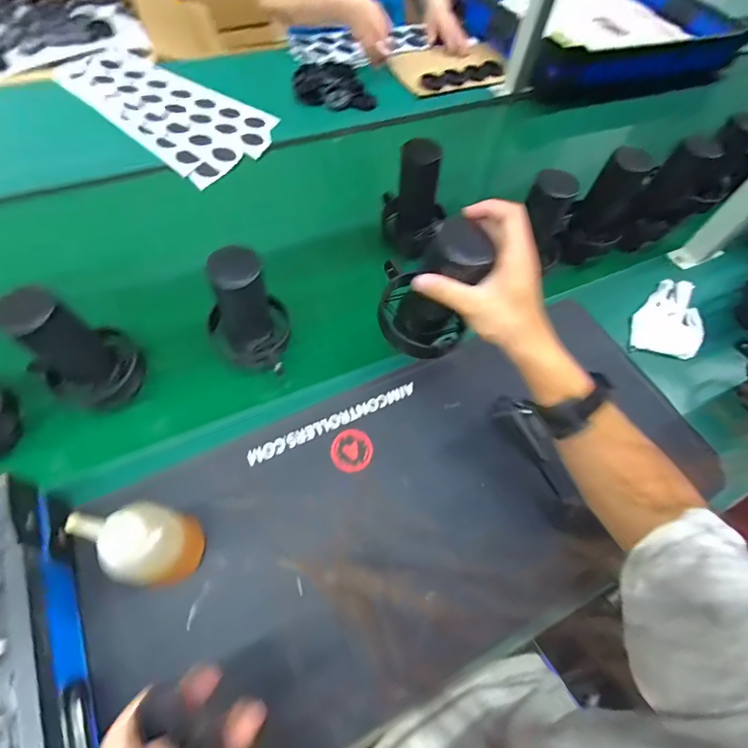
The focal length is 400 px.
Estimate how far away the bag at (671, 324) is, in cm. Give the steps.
Edges: (666, 279), (666, 356)
True span: about 12.0 cm
Span in the image = 356 - 279 = 77 px
Distance from the camera = focal length * true span / span in the image = 400 * 12.0 / 77 = 62.3 cm
